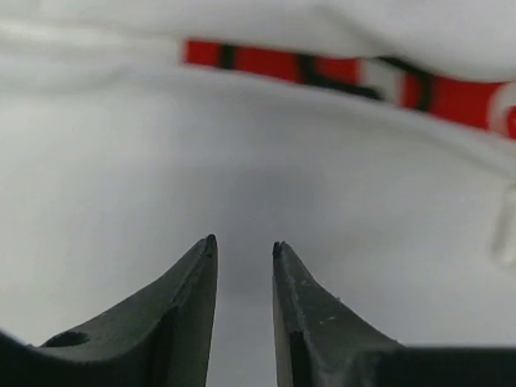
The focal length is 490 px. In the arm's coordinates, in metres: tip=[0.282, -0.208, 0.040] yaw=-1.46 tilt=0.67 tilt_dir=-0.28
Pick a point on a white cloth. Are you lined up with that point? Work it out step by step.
White cloth: pixel (23, 137)
Spot straight below the gripper: (223, 221)
Error right in the image ≈ -0.064 m
Error up in the image ≈ 0.033 m
Image right, in the arm's axes = (cos(yaw), sin(yaw)) = (cos(-1.46), sin(-1.46)) = (0.111, -0.994)
Image up, in the arm's axes = (-sin(yaw), cos(yaw)) = (0.994, 0.111)
Move = error right × image right + error up × image up = -0.064 × (0.111, -0.994) + 0.033 × (0.994, 0.111) = (0.026, 0.067) m
Goal = tip + move = (0.282, -0.208) + (0.026, 0.067) = (0.308, -0.141) m
Distance to move = √(0.026² + 0.067²) = 0.072 m
Lined up (within 0.02 m)? 0.072 ≥ 0.02, so no
